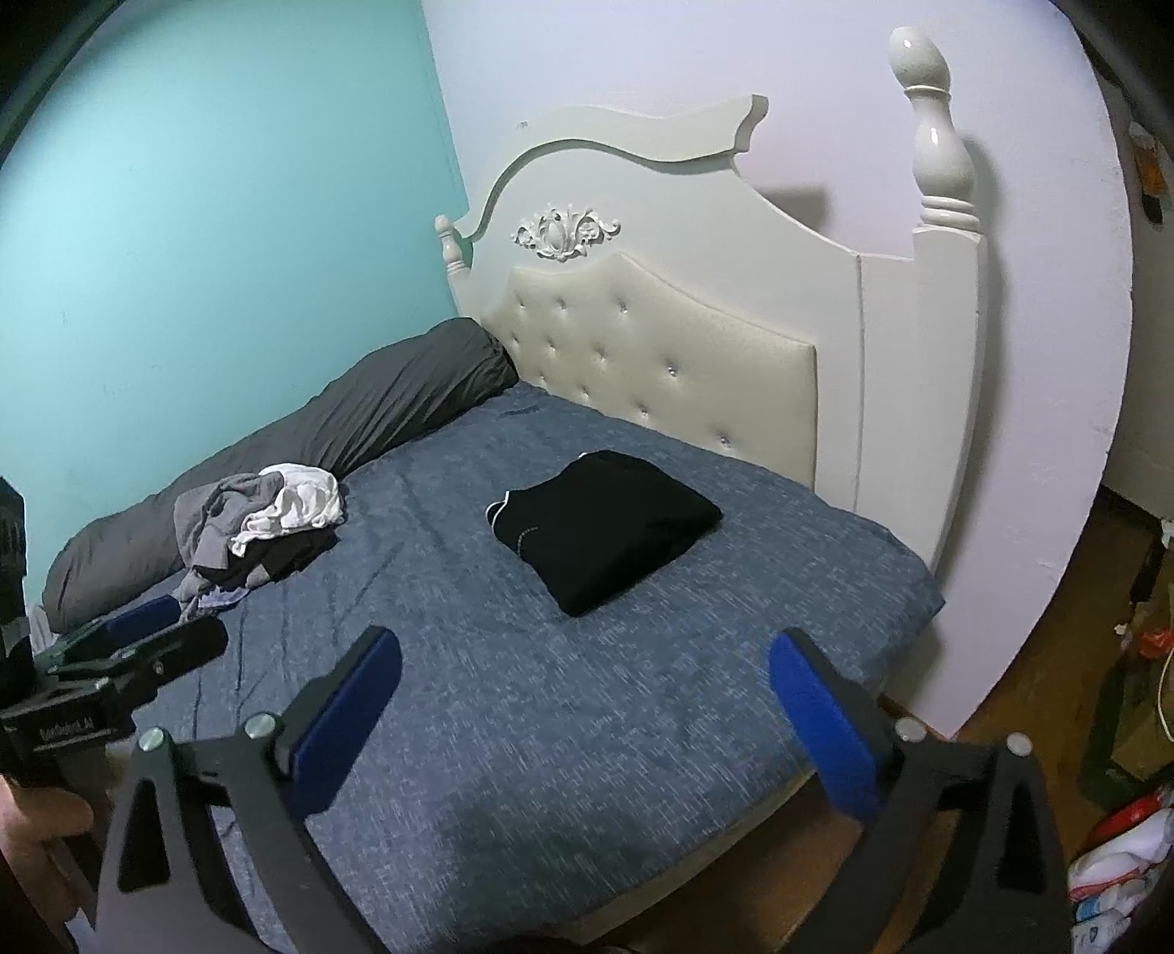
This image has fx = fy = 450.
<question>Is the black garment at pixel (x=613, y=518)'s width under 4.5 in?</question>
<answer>no</answer>
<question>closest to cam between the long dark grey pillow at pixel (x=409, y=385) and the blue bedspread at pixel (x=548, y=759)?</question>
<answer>It's the blue bedspread.</answer>
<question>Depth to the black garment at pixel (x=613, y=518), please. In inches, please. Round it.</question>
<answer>21 in, roughly.</answer>
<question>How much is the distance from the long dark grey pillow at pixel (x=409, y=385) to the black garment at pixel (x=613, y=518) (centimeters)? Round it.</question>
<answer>approx 78 cm</answer>
